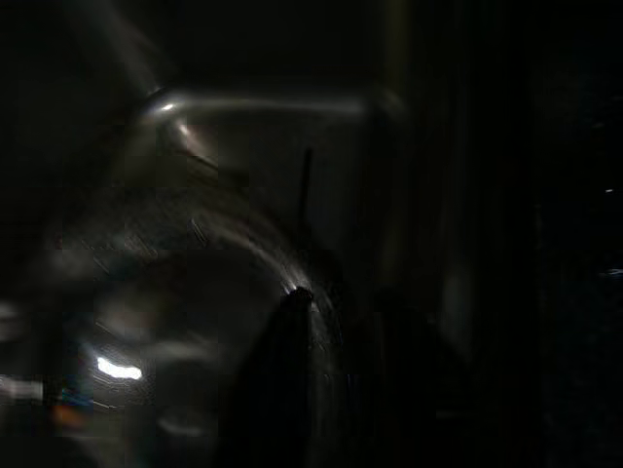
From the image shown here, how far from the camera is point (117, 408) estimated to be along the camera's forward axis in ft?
0.500

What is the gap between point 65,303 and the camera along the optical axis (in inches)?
6.19

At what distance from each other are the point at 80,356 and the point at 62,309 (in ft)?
0.065

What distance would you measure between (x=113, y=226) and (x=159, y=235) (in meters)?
0.019

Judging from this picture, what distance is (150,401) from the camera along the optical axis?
15.0cm

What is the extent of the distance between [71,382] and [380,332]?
0.135 meters

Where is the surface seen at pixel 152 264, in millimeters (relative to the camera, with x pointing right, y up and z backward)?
(-62, -12, -152)

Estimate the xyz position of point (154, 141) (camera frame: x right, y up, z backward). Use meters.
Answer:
(-0.163, 0.092, -0.401)

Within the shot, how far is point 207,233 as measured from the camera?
0.466 feet

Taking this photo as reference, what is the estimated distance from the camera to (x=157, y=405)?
148mm

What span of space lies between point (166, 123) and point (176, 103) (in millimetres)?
26

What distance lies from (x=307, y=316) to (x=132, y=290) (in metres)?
0.092

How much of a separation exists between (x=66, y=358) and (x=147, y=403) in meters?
0.039

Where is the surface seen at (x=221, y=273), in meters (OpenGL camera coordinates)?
(-0.035, -0.015, -0.147)

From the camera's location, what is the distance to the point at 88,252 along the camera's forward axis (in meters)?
0.153

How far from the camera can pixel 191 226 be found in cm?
14.3

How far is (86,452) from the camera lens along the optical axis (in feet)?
0.498

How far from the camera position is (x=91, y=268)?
15.4cm

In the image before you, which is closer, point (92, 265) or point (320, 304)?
point (320, 304)
